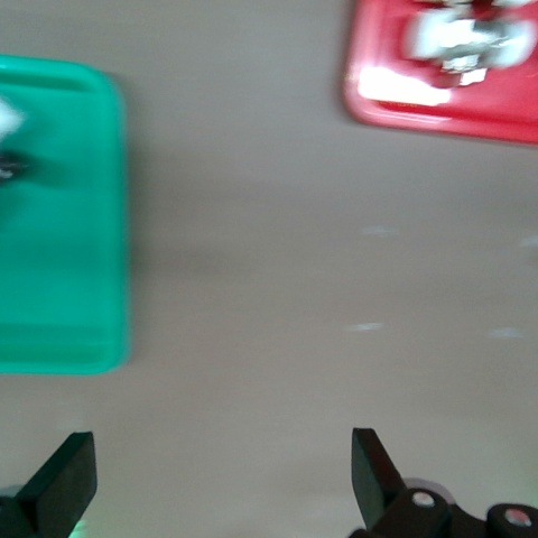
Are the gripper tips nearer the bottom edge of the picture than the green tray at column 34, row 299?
Yes.
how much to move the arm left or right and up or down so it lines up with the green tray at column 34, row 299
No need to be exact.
Left: 24 cm, up: 0 cm.
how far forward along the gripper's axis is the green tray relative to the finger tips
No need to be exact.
Approx. 33 cm.
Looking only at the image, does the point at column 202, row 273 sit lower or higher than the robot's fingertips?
Higher.
